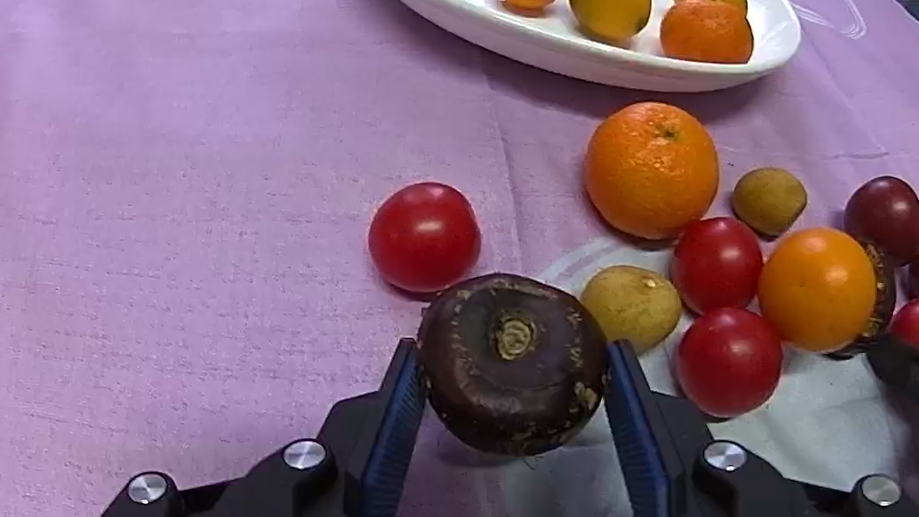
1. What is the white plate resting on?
The white plate is on a pinkish-purple tablecloth.
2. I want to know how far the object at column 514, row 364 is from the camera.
11.0 centimeters
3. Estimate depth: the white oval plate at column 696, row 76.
19.4 centimeters
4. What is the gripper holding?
It is holding a round, dark brown, shiny object with a tan spot on top.
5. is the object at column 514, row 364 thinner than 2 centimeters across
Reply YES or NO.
NO
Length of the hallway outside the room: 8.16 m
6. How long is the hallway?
The hallway is 8.16 m long.
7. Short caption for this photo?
Robot gripper among assorted produce
